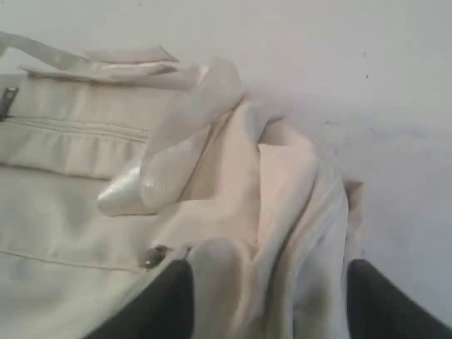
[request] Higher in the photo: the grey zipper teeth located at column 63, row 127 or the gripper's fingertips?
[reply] The grey zipper teeth located at column 63, row 127.
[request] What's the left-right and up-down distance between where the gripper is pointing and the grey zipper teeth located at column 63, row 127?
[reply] Left: 148 mm; up: 6 mm.
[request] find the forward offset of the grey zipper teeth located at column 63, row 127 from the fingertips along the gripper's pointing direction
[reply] 201 mm.
